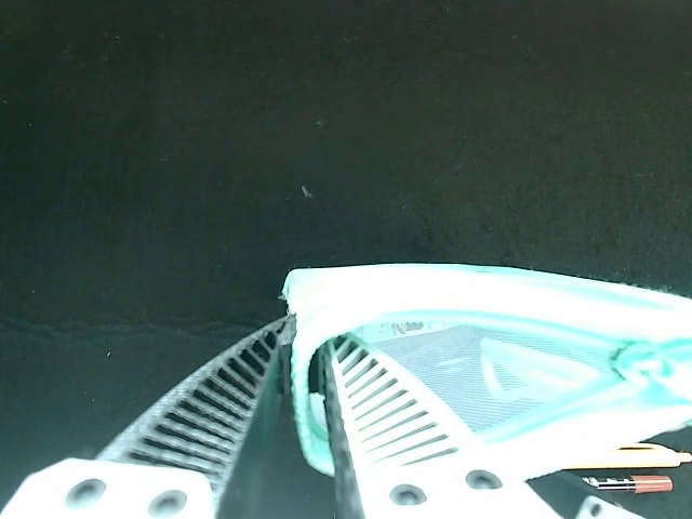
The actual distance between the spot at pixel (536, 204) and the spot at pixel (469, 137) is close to 66 millimeters.
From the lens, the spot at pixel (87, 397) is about 301 millimeters away.
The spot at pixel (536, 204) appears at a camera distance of 336 millimeters.
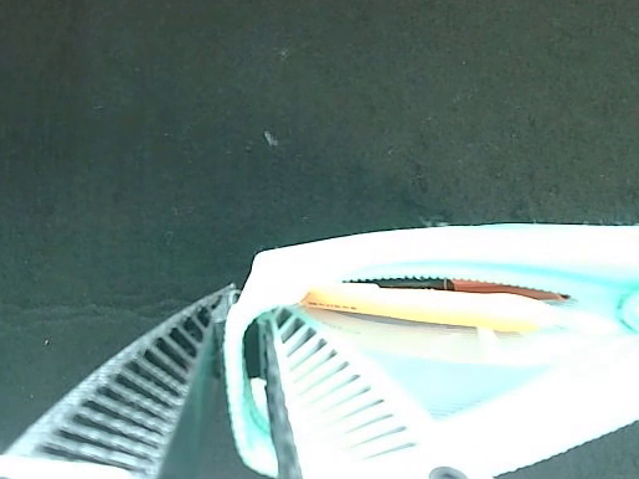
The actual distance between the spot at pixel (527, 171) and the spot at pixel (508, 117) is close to 25 millimeters.
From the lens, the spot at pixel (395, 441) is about 94 millimeters away.
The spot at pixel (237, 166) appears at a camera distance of 240 millimeters.
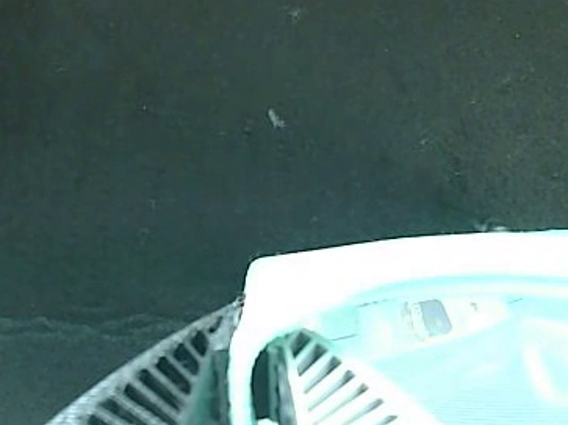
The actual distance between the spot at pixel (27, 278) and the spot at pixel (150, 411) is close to 201 millimeters.
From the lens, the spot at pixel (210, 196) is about 294 millimeters away.
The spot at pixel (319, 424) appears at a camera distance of 107 millimeters.
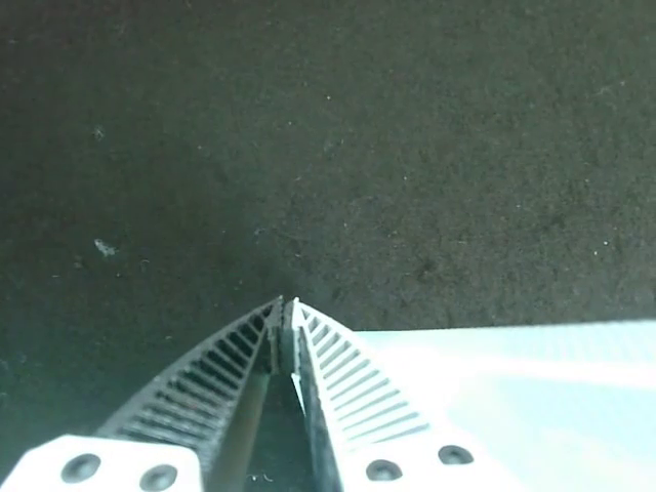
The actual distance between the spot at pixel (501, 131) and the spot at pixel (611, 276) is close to 78 millimeters.
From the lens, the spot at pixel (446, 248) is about 200 millimeters away.
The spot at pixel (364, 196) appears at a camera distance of 201 millimeters.
